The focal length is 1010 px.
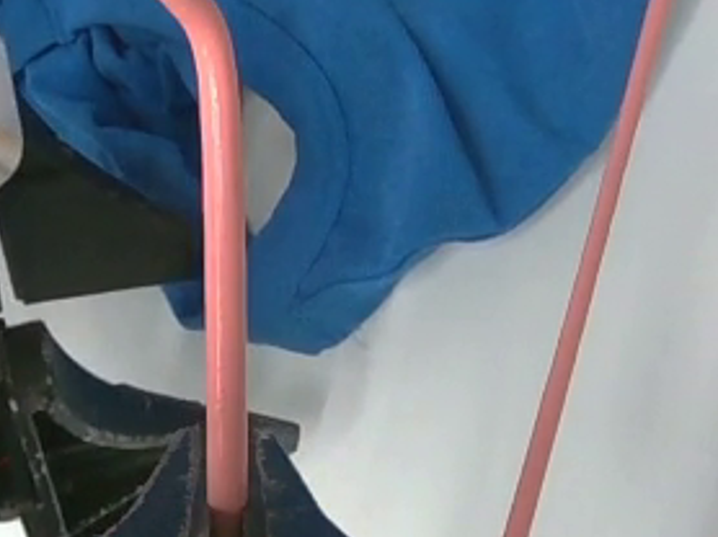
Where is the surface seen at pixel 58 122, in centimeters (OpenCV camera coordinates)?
(-11.1, -5.4, 36.6)

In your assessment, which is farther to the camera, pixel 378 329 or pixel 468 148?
pixel 378 329

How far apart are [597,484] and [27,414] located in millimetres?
172

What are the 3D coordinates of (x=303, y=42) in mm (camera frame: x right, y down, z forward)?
(-19, -74, 335)

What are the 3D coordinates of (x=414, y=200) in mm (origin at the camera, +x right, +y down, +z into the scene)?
(16, -20, 311)

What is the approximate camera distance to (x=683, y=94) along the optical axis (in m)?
0.315

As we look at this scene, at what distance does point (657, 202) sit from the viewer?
31.4 cm

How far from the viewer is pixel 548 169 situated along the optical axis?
30.6cm

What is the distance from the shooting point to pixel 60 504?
0.861ft

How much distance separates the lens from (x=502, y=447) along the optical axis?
1.057 ft

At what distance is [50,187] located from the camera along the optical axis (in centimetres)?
29.9

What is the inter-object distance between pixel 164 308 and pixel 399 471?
4.35 inches

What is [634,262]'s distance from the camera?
314 millimetres

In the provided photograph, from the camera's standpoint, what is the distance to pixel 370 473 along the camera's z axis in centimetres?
33.9

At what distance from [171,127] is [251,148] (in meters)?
0.030

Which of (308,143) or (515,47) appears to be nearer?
(515,47)

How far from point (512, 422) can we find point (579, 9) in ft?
0.408

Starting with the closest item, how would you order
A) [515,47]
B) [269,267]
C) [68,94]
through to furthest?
[515,47]
[269,267]
[68,94]

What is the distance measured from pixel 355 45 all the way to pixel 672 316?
0.127 metres

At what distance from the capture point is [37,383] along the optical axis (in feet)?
0.743

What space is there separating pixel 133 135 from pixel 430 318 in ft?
0.410

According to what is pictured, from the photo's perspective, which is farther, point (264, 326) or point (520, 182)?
point (264, 326)

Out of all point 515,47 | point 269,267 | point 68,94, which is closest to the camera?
point 515,47
